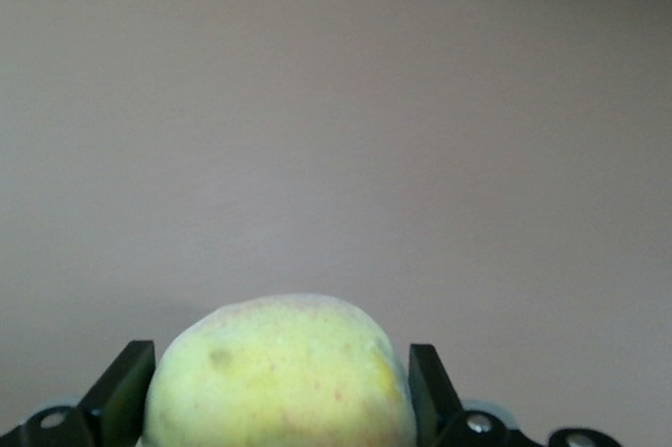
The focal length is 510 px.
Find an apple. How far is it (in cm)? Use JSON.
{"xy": [279, 391], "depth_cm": 13.1}
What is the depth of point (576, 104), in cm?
27.7
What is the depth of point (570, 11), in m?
0.297
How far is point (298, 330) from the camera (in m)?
0.145
